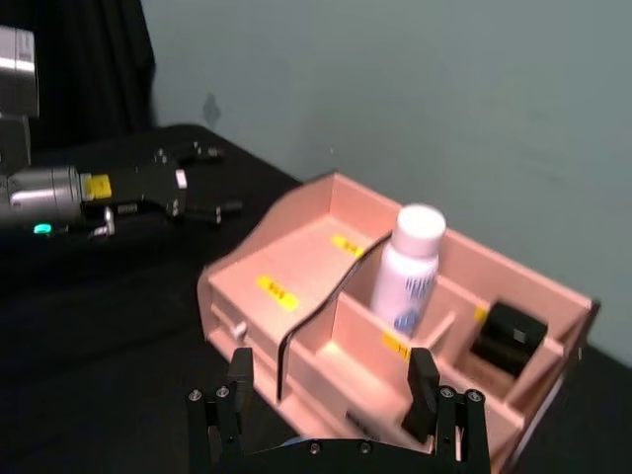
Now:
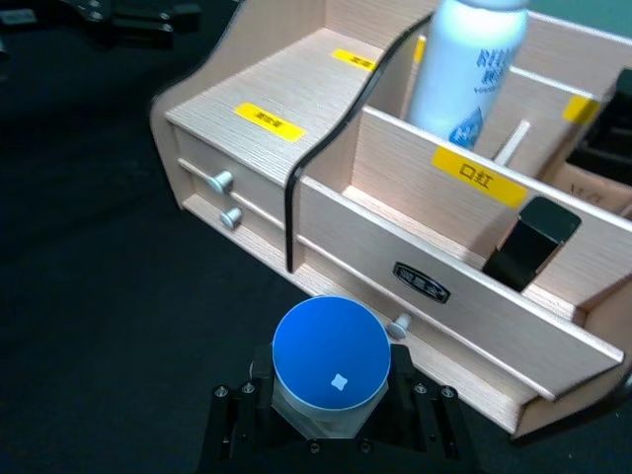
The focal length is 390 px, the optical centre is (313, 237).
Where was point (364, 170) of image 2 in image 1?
[339, 334]
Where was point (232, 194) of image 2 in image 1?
[244, 339]
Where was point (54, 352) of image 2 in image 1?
[97, 445]
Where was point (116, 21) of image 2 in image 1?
[187, 215]
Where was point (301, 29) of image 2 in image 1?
[311, 218]
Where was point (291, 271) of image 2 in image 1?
[279, 402]
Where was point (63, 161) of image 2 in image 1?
[126, 289]
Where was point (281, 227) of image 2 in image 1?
[275, 371]
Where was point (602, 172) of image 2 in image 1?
[490, 364]
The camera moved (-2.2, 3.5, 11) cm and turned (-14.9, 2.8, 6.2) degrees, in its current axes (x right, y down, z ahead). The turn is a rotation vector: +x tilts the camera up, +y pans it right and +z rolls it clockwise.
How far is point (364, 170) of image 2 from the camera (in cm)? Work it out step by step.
In image 1: (339, 334)
Lens distortion: small
Without the rotation = (339, 334) rotated by (14.9, -2.8, -6.2) degrees = (324, 228)
Disparity in y = 228 - 170 = 58 px
Pixels from centre = 228 - 237 = -9 px
Depth = (focal length × move down - pixels from centre × move ahead) / disparity = (390 × 3.5 - (-9) × 11) / 58 = (1365 - (-99)) / 58 = 1464 / 58 = 25.2 cm
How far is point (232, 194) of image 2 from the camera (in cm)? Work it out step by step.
In image 1: (244, 339)
Lens distortion: small
Without the rotation = (244, 339) rotated by (14.9, -2.8, -6.2) degrees = (233, 244)
Disparity in y = 244 - 194 = 50 px
Pixels from centre = 244 - 237 = 7 px
Depth = (focal length × move down - pixels from centre × move ahead) / disparity = (390 × 3.5 - 7 × 11) / 50 = (1365 - 77) / 50 = 1288 / 50 = 25.8 cm
